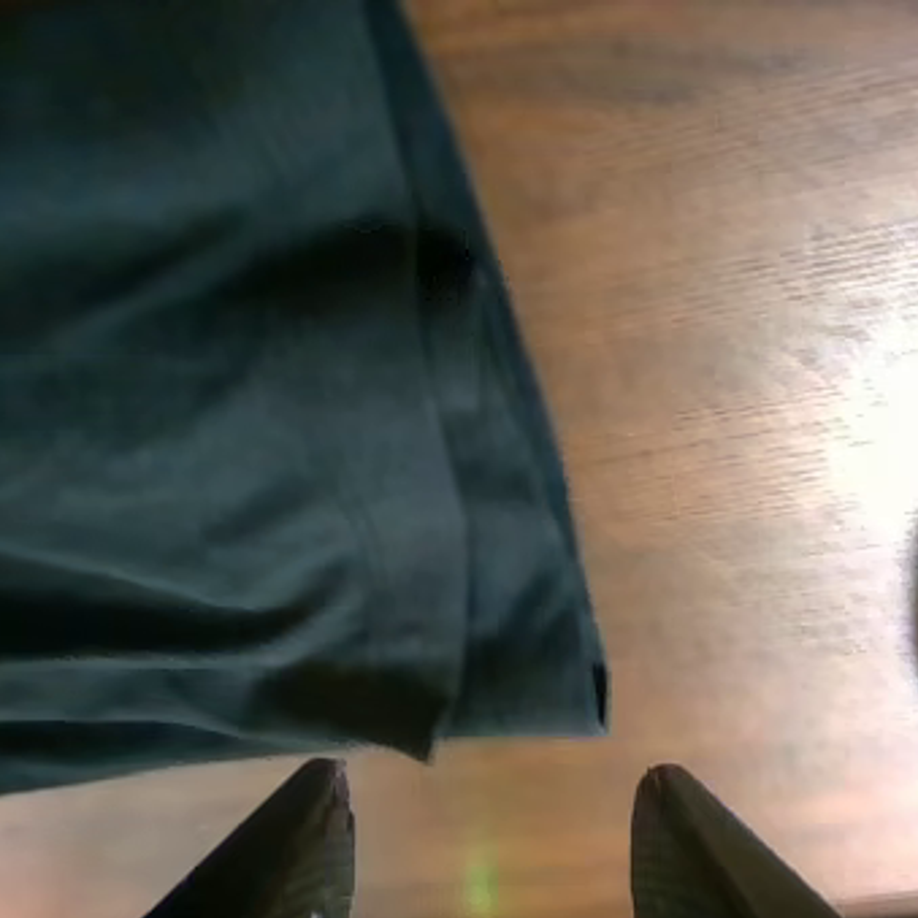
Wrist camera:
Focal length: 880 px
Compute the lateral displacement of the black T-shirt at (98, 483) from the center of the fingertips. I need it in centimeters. 9.2 left
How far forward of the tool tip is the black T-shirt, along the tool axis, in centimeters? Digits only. 11.4
